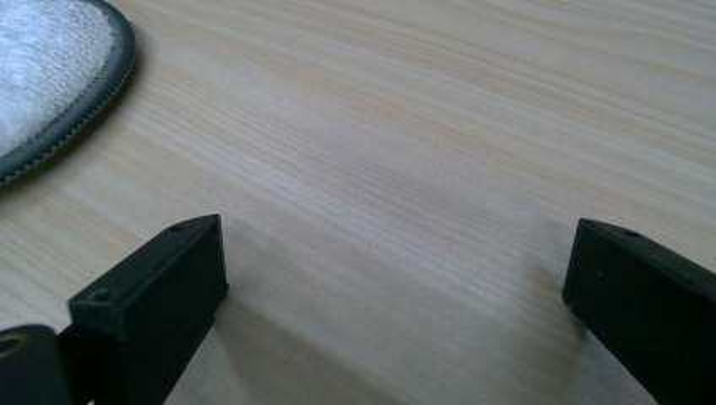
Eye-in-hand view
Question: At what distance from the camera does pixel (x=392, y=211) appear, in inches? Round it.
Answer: Around 4 inches.

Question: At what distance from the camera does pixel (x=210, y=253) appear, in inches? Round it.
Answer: Around 3 inches.

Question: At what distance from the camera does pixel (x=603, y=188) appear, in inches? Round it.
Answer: Around 4 inches.

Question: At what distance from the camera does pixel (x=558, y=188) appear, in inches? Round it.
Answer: Around 4 inches.

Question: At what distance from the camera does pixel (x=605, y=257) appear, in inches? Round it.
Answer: Around 3 inches.

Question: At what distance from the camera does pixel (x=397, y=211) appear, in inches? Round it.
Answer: Around 4 inches.

